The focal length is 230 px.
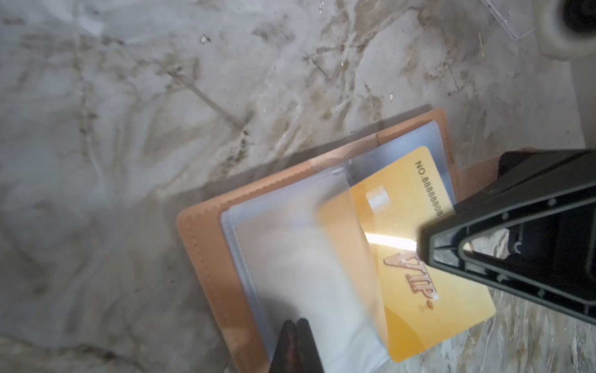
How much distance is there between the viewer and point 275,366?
0.068 meters

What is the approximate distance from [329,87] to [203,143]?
0.068 metres

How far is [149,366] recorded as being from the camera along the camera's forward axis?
0.260 feet

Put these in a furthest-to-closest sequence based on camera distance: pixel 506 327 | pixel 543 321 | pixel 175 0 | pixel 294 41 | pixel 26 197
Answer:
pixel 543 321, pixel 506 327, pixel 294 41, pixel 175 0, pixel 26 197

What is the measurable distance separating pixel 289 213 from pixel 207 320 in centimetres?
5.1

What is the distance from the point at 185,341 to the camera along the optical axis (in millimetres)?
85

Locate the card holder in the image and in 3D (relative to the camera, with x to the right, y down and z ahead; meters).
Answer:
(211, 256), at (-0.034, 0.026, 0.090)

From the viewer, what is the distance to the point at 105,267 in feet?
0.251

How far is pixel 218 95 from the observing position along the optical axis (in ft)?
0.319

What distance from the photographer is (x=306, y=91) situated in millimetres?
116

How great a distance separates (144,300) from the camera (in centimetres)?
8.0

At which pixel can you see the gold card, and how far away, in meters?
(417, 300), 0.109 meters

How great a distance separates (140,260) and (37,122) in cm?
5.1

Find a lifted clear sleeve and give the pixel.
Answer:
(309, 271)

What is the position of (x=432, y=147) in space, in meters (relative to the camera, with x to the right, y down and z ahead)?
(0.084, -0.022, 0.149)

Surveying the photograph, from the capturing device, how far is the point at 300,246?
10.4 cm

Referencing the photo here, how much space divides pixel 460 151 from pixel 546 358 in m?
0.195

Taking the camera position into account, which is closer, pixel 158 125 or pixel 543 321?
pixel 158 125

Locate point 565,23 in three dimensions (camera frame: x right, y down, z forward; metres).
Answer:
(0.107, -0.061, 0.099)
